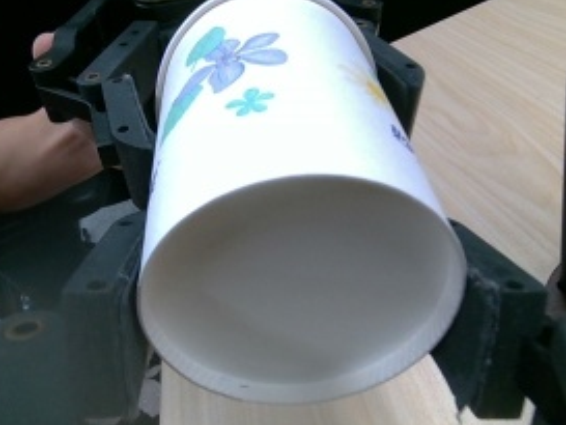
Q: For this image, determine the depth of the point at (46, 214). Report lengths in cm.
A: about 40.4 cm
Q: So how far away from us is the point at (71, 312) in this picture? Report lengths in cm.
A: about 6.6 cm
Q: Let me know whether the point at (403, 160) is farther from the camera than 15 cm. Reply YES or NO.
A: NO
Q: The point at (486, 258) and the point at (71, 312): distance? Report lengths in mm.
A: about 70 mm
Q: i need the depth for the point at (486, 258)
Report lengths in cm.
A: about 8.2 cm
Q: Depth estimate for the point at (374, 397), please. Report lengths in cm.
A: about 21.3 cm
